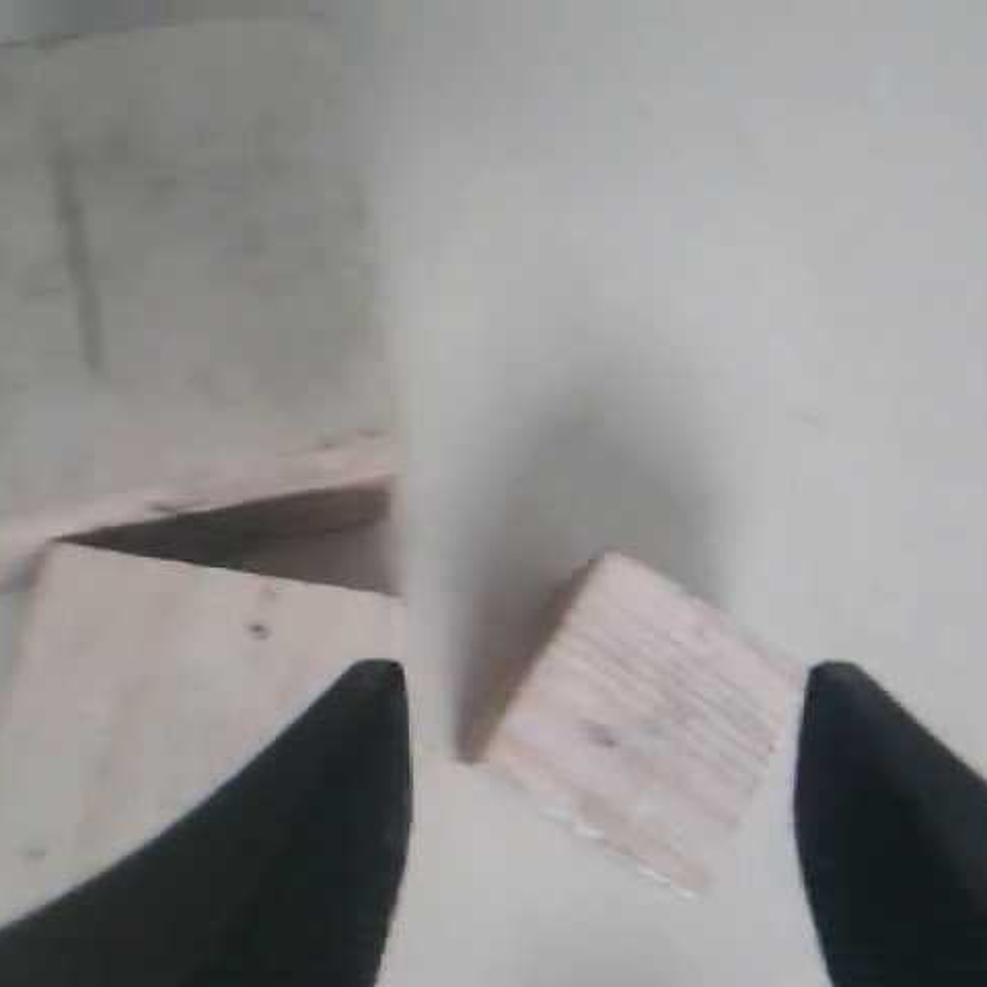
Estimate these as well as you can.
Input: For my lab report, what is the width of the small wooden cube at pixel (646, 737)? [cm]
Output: 4.9 centimeters.
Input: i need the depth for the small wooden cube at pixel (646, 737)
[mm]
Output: 192 millimeters.
